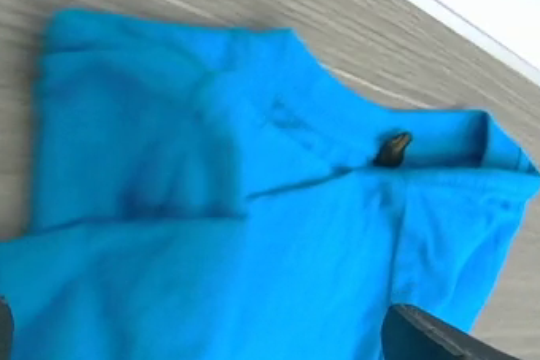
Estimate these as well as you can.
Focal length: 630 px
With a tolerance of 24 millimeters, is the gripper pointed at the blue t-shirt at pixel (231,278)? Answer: Nope.
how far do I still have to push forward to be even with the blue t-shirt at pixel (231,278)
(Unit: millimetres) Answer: 38 millimeters.
